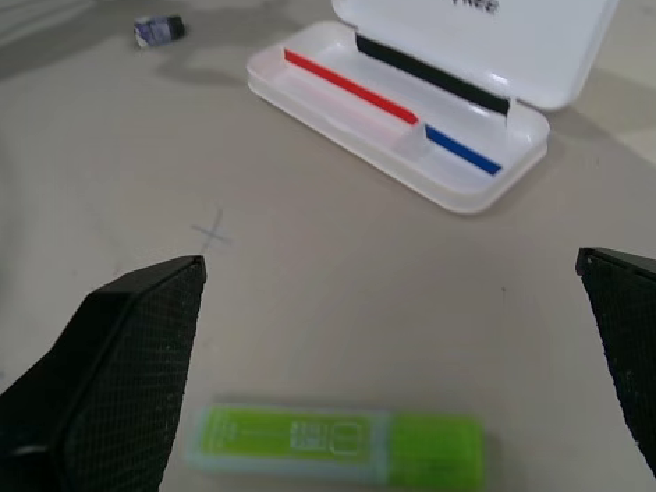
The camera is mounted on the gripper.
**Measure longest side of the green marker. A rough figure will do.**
It's 11 centimetres long.

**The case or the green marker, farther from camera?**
The case is the more distant one.

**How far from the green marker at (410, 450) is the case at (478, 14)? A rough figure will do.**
That's roughly 25 centimetres.

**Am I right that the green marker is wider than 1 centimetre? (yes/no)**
yes

